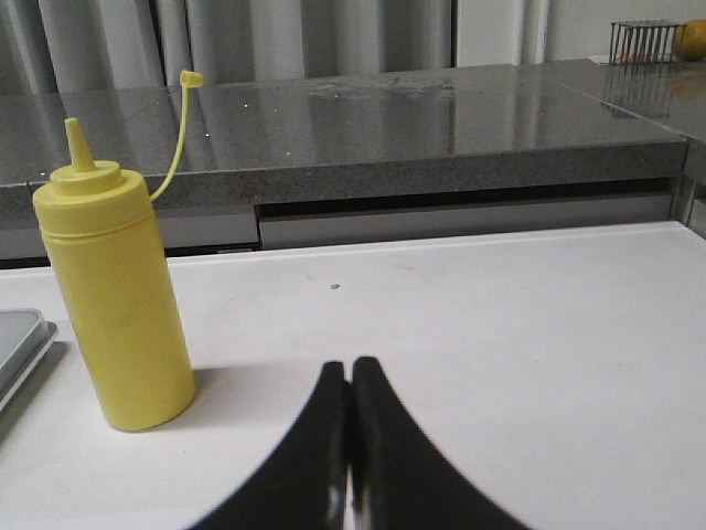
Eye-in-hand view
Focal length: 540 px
In camera coordinates, the spot at [477, 65] has a depth of 1.14 m.
The scene depth at the spot at [173, 383] is 0.37 m.
The straight-line distance between the spot at [477, 65] and the spot at [663, 292] is 0.78 m.
Taking the spot at [415, 493] as the reference, the spot at [136, 191] is farther away by 0.25 m.
In the real scene, the spot at [146, 463] and the spot at [415, 493] are separated by 0.32 m, point to point.
Between the spot at [146, 463] and the spot at [375, 268], the object deeper in the scene is the spot at [375, 268].
From the viewpoint of this photo, the spot at [663, 292] is 0.48 m away.
